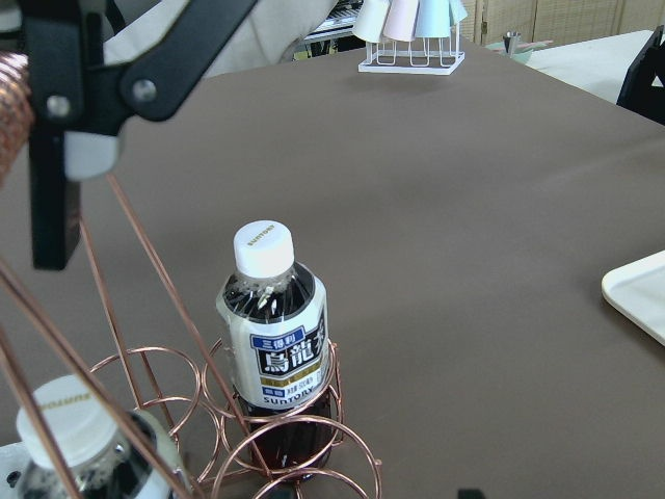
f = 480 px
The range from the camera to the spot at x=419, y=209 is 65 cm.
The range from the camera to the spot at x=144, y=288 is 58 cm.
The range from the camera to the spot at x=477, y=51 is 119 cm.
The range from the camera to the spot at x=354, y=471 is 36 cm.
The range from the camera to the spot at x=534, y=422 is 38 cm.
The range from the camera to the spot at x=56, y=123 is 11 cm.
